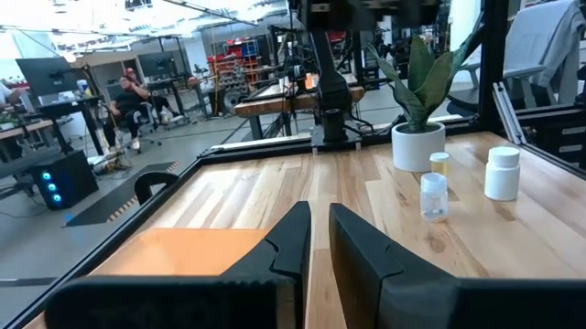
> Pixel column 175, row 122 is how far from the camera?
5.23 metres
> How much further from the lens than pixel column 222, row 240 is pixel column 247, row 63?
4.37 metres
> From the camera's point of view, which is nearer: pixel column 84, row 241 or pixel column 42, row 64?
pixel column 84, row 241
> How far is pixel column 317, row 266 from me, looking through this camera?
0.38 metres
> Pixel column 27, row 66 — depth?
3.29 metres
> What distance is there between pixel column 27, row 66 and pixel column 317, row 266?
4.39 metres
